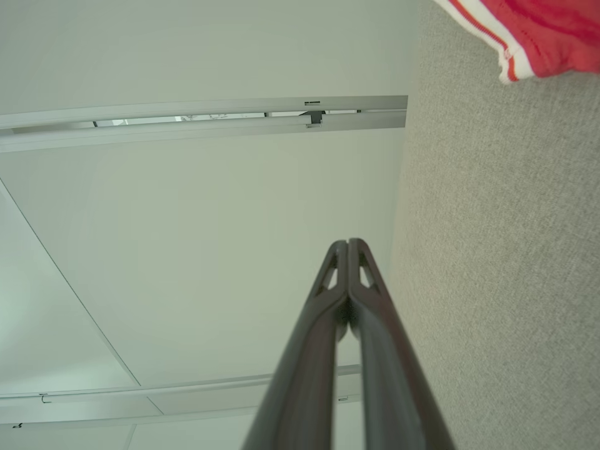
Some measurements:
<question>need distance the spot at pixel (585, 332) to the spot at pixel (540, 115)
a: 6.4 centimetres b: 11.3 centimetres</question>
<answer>b</answer>
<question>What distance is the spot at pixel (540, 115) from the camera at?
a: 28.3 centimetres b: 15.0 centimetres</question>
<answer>b</answer>
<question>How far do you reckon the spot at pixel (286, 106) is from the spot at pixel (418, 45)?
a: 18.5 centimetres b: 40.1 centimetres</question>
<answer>b</answer>
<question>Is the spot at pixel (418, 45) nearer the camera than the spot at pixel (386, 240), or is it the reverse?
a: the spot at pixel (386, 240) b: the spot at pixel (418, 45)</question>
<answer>b</answer>
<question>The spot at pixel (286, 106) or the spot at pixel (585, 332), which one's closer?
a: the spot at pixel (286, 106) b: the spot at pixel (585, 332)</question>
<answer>b</answer>
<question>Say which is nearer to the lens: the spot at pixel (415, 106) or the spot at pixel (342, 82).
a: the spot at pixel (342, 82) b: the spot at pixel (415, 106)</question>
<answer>b</answer>
